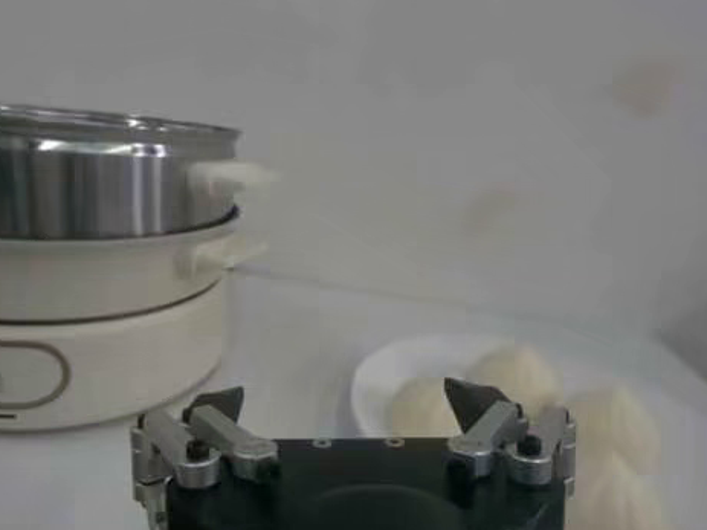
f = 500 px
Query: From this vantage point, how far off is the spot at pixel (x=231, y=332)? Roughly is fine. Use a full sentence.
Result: In camera coordinates, the spot at pixel (x=231, y=332) has a depth of 56 cm.
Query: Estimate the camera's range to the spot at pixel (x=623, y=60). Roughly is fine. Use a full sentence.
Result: In camera coordinates, the spot at pixel (x=623, y=60) has a depth of 64 cm.
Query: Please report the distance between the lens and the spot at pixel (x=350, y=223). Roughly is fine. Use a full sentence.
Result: Looking through the camera, the spot at pixel (x=350, y=223) is about 73 cm away.
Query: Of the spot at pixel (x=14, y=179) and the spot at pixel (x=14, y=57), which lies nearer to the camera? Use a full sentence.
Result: In this photo, of the spot at pixel (x=14, y=179) and the spot at pixel (x=14, y=57), the one closer to the camera is the spot at pixel (x=14, y=179).
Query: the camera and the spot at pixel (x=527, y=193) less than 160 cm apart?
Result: Yes.
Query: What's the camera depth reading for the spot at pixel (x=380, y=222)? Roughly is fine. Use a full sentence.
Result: The spot at pixel (x=380, y=222) sits 72 cm from the camera.
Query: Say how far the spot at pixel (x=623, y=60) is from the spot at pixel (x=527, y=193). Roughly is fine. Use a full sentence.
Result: Going straight from the spot at pixel (x=623, y=60) to the spot at pixel (x=527, y=193) covers 19 cm.
